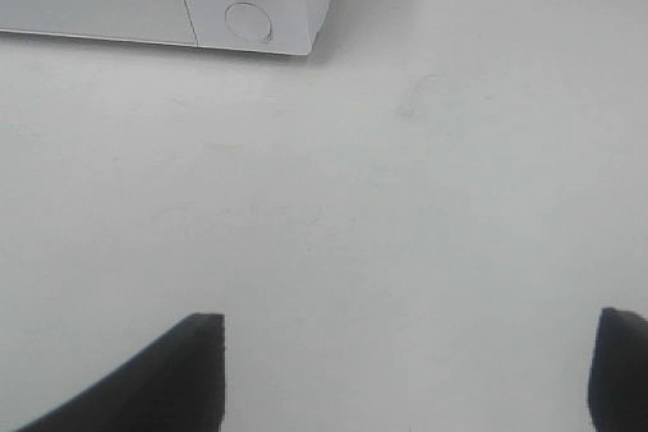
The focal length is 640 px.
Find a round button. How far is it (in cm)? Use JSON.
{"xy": [248, 21], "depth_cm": 49.3}
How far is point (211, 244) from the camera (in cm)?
41.6
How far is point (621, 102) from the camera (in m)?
0.512
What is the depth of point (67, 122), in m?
0.484
